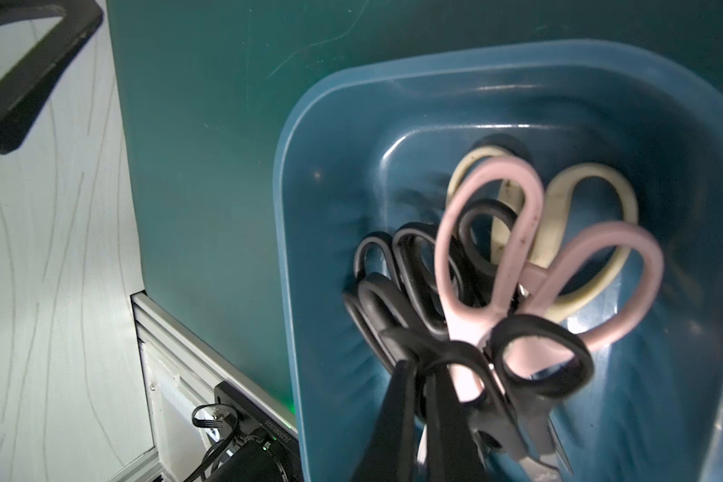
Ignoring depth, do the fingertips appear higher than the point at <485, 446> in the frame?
Yes.

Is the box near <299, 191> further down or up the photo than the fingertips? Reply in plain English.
The box near <299, 191> is further up in the photo.

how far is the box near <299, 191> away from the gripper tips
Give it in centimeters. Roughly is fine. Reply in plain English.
Looks like 9 cm.

